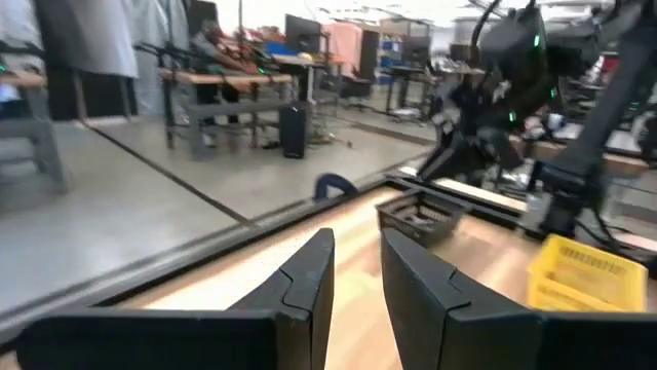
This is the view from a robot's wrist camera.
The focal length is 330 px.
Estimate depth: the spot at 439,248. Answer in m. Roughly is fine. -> 0.6 m.
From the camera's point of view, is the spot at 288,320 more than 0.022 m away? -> Yes.
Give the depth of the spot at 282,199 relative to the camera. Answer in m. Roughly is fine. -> 2.8 m.
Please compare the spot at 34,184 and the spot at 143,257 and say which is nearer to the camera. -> The spot at 143,257.
